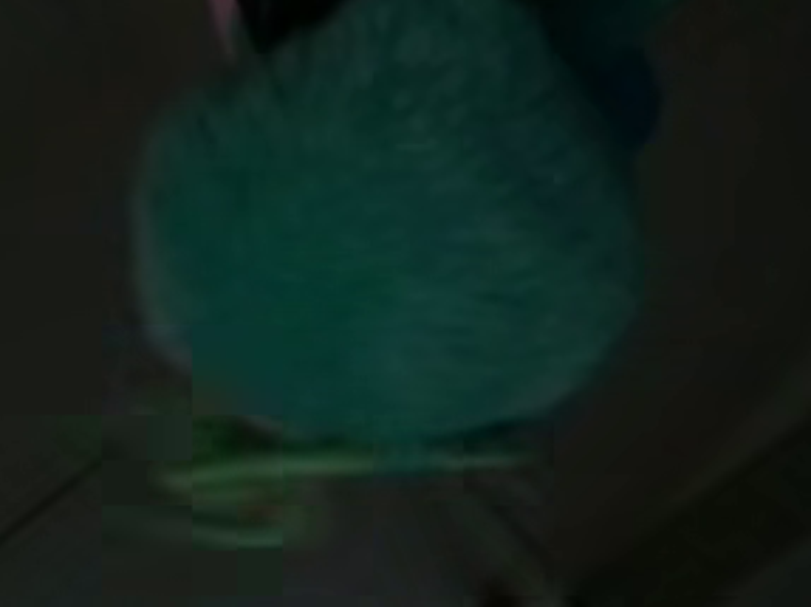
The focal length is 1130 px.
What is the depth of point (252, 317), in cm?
10.1
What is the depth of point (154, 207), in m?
0.106
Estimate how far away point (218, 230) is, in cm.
9.9
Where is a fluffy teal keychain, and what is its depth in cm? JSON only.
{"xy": [385, 224], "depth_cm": 8.9}
